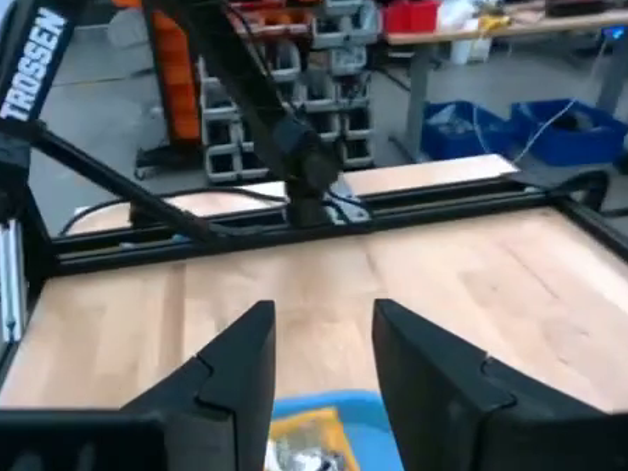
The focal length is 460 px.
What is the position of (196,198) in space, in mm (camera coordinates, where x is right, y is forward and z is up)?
(-191, 722, 60)

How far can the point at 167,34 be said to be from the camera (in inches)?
87.02

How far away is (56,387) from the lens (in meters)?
0.423

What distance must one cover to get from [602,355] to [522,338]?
71 mm

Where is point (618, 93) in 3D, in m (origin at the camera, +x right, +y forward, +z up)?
(1.709, 2.675, 0.802)

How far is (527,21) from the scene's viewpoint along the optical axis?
7.033 feet

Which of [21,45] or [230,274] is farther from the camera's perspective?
[230,274]

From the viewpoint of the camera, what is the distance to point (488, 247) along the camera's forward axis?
605mm

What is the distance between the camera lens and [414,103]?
8.425 ft

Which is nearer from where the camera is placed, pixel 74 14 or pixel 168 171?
pixel 74 14

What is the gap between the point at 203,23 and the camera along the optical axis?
1.416ft

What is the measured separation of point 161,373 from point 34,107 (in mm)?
272

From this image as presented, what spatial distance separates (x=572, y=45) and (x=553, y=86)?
89.0 centimetres

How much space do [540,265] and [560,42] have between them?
169.85 inches

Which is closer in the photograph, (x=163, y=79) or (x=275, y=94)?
(x=275, y=94)

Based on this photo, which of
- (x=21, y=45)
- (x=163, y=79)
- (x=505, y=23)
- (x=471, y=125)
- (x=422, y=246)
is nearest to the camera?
(x=21, y=45)

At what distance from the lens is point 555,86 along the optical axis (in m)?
3.479

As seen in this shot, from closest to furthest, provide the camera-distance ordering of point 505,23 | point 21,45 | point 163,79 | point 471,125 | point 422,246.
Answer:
point 21,45 < point 422,246 < point 505,23 < point 163,79 < point 471,125

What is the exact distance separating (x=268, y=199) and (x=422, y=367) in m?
0.631

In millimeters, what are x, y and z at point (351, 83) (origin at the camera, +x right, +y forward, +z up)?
(169, 2155, 717)

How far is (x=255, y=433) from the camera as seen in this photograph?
0.074m

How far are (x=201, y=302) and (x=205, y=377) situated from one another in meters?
0.480

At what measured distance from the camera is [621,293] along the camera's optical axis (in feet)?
1.731
